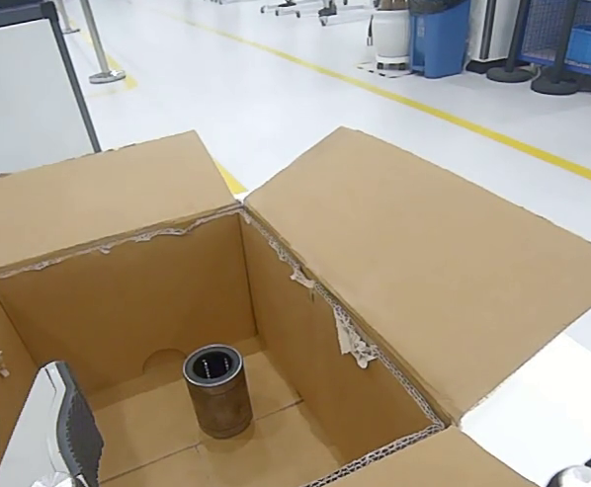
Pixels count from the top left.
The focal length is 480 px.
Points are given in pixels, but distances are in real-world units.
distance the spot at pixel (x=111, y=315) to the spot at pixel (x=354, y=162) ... 26.7 centimetres
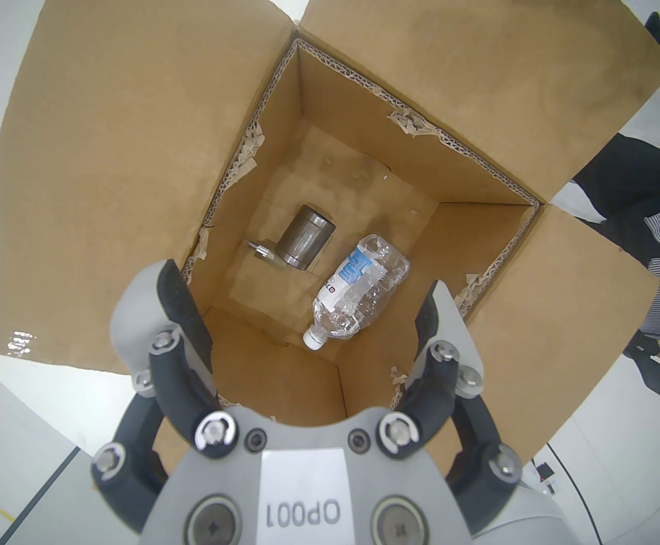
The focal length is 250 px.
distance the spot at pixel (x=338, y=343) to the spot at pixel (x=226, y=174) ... 29.1 centimetres
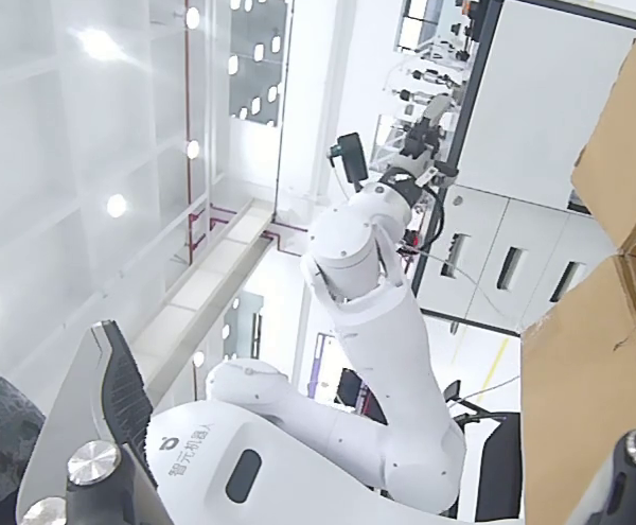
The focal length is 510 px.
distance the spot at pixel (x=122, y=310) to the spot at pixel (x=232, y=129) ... 244.2 centimetres
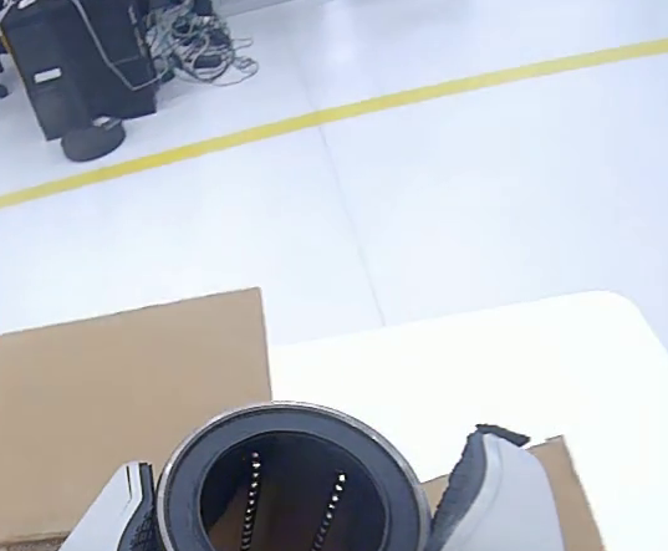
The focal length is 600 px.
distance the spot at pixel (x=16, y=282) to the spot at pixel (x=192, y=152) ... 79.1 centimetres
